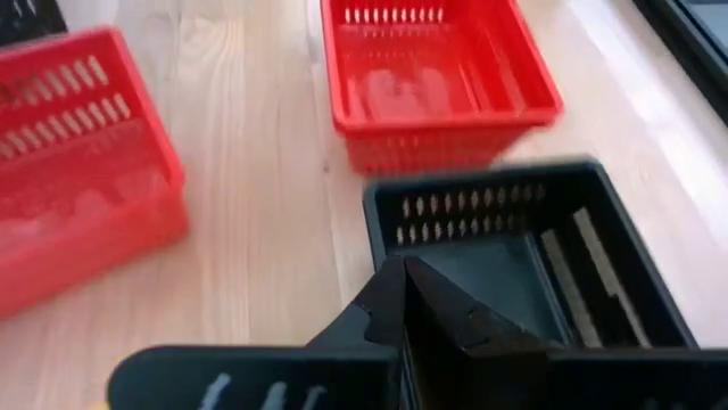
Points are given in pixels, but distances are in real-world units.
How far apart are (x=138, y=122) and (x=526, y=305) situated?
0.245 meters

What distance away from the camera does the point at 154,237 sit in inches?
7.03

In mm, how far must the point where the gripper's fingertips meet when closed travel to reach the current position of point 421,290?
29

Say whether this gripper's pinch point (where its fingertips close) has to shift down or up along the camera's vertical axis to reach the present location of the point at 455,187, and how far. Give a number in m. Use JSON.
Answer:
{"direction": "up", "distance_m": 0.028}

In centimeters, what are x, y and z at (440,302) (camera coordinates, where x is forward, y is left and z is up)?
(7.4, -1.6, -1.9)

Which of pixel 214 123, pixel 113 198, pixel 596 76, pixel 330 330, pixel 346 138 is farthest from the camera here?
pixel 596 76

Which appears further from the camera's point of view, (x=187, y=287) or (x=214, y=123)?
(x=214, y=123)

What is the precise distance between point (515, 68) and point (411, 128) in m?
0.088

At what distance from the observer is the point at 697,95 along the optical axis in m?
0.274

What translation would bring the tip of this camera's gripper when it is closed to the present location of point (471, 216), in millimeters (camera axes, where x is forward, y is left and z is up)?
(81, -45, 14)

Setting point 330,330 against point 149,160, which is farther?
point 149,160

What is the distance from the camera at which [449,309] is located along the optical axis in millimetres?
71

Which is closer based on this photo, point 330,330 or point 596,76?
point 330,330

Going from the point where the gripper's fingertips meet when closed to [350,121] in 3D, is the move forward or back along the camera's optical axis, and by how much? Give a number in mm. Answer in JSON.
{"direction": "forward", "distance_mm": 59}

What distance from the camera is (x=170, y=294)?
0.181 m

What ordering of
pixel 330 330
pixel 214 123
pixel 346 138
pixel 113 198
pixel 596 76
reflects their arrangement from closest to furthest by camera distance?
pixel 330 330
pixel 346 138
pixel 113 198
pixel 214 123
pixel 596 76

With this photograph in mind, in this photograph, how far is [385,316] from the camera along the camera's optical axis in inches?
2.66

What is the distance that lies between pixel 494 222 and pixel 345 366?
178 mm

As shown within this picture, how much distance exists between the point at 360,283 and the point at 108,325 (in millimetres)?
121

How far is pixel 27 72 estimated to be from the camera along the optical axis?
181mm

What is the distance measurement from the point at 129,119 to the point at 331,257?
0.491ft

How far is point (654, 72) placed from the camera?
0.283 meters

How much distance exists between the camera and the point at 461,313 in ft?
0.226

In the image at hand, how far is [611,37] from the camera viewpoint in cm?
30.0

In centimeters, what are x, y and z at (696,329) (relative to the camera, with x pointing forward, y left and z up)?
(19.0, -17.4, -6.3)

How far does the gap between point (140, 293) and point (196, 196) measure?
58 millimetres

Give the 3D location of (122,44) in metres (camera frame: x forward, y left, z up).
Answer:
(0.180, 0.119, 0.080)
